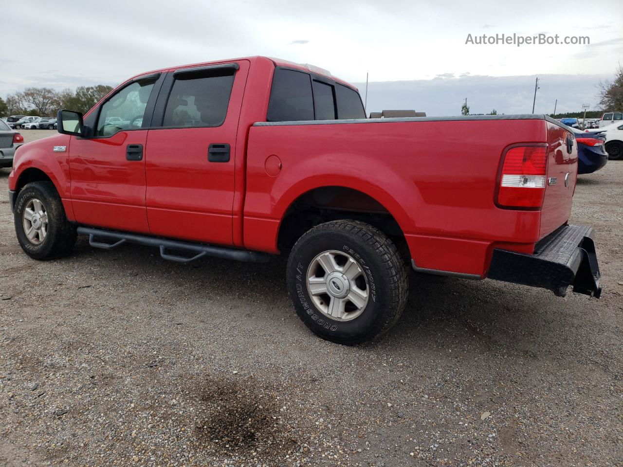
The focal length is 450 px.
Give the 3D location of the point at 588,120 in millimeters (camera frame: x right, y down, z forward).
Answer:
(29109, -11905, 47656)

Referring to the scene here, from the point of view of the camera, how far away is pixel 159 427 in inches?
87.3

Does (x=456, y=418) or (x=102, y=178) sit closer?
(x=456, y=418)

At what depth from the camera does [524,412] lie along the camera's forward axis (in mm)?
2393

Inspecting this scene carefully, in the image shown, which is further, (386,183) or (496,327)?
(496,327)

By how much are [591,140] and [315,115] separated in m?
8.72

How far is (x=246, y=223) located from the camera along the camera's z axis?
132 inches

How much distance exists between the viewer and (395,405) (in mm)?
2439

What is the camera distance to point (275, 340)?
3.16 metres

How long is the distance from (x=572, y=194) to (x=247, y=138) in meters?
2.47

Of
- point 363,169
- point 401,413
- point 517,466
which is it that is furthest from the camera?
point 363,169

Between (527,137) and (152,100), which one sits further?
(152,100)

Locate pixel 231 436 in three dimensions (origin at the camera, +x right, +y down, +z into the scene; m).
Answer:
(-0.38, 0.98, 2.17)

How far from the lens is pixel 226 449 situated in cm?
209

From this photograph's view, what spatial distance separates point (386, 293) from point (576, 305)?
2.12 metres

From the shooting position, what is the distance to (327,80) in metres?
4.18

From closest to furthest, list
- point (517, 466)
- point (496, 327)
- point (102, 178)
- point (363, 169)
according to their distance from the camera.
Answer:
point (517, 466) → point (363, 169) → point (496, 327) → point (102, 178)

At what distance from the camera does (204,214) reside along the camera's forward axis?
3531 mm

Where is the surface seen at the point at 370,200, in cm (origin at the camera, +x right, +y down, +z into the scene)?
(41, -23, 317)

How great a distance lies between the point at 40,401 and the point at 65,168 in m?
2.79

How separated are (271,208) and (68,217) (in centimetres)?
259

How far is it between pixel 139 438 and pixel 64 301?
2.09 metres

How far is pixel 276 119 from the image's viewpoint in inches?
137
